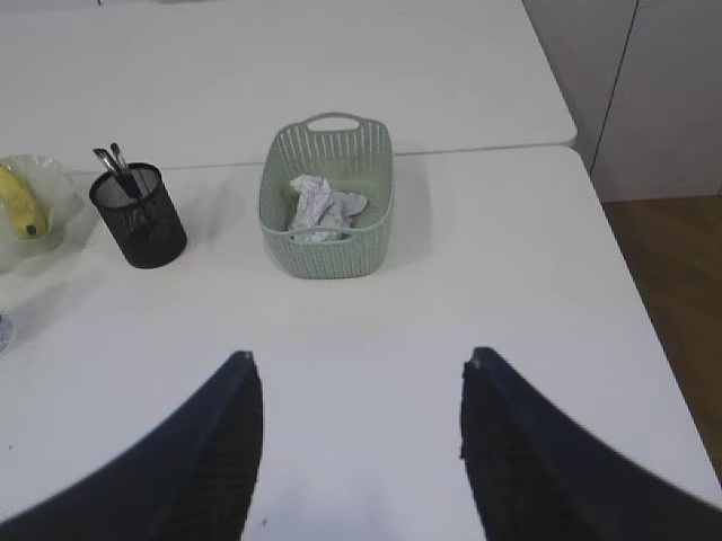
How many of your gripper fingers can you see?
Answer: Two
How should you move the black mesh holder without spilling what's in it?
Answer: Grip it gently and keep it upright.
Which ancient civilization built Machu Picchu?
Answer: The Inca
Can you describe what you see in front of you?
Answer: A white table holds a pale green basket with crumpled tissue-like material inside, a black mesh holder with pens or similar items, and a clear plastic bag with something yellow in it at the left edge, while two dark gripper fingers show at the bottom.
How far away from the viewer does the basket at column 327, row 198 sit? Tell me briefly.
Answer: The basket at column 327, row 198 sits about 691 mm away.
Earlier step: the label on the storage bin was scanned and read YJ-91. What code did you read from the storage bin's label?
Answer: The storage bin's label read YJ-91.
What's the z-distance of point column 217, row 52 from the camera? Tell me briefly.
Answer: That's 1065 mm.
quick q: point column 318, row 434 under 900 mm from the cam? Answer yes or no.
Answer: yes
